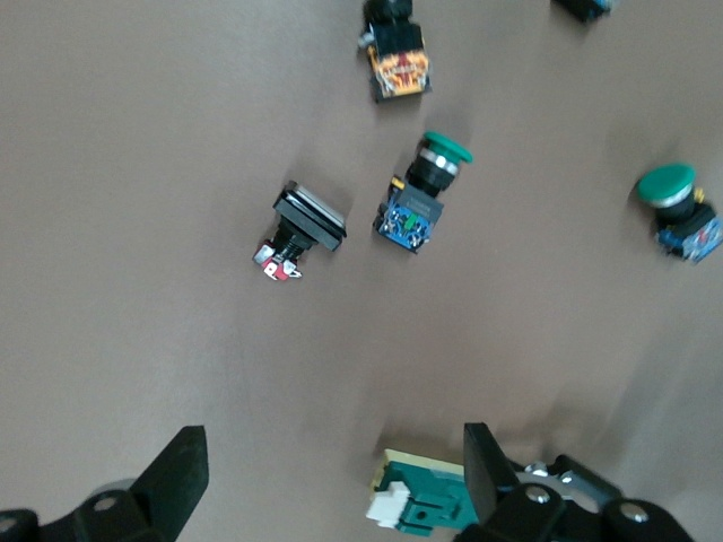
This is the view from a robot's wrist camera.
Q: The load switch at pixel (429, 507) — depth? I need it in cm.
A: The depth is 35.1 cm.
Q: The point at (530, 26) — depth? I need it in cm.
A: The depth is 30.2 cm.
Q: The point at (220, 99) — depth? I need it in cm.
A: The depth is 28.3 cm.
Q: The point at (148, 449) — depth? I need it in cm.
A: The depth is 34.6 cm.
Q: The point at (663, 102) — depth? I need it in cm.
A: The depth is 33.4 cm.
